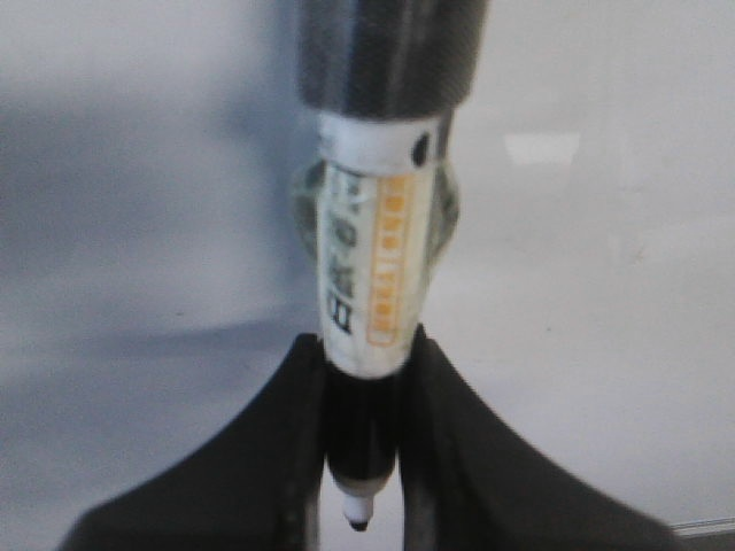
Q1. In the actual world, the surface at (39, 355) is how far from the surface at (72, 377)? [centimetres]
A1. About 1 cm

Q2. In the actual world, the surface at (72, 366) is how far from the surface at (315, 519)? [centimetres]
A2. About 9 cm

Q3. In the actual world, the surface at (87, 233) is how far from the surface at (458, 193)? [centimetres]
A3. About 7 cm

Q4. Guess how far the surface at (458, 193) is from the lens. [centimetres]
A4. About 11 cm

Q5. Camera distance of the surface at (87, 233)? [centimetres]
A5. About 11 cm

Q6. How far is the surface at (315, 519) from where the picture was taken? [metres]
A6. About 0.08 m

